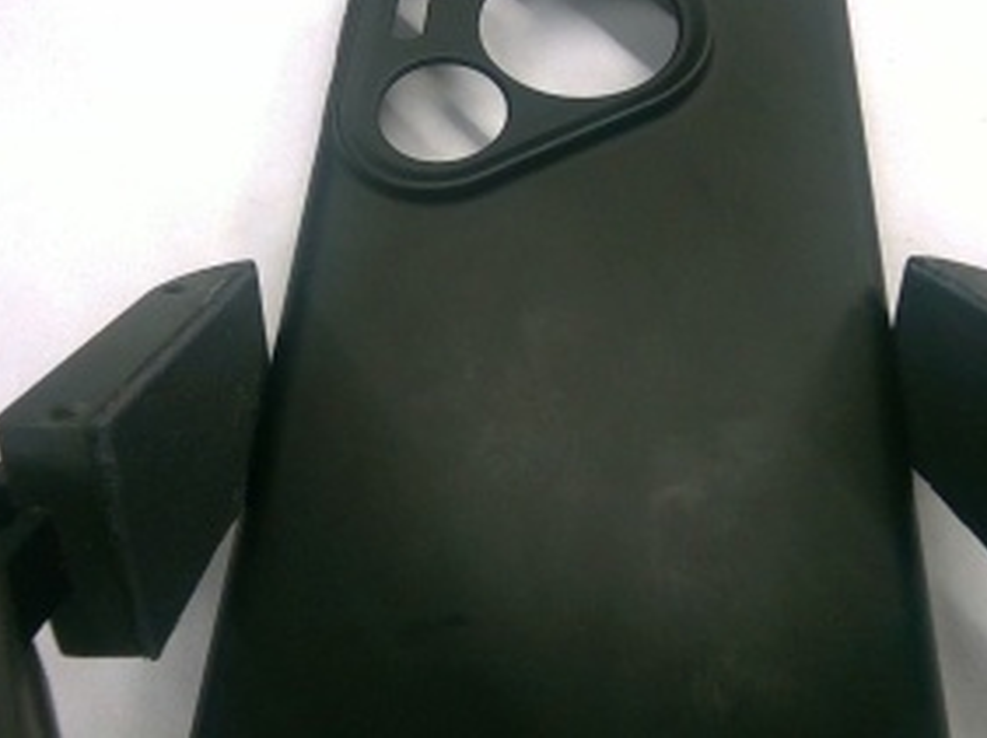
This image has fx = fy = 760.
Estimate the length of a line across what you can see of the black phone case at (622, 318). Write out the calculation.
Physical size ≈ 7.0 cm
Opposite edges: (285, 318), (887, 318)
Apparent size = 887 - 285 = 602 px
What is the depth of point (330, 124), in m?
0.098
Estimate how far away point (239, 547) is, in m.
0.079
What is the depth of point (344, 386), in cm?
8.4
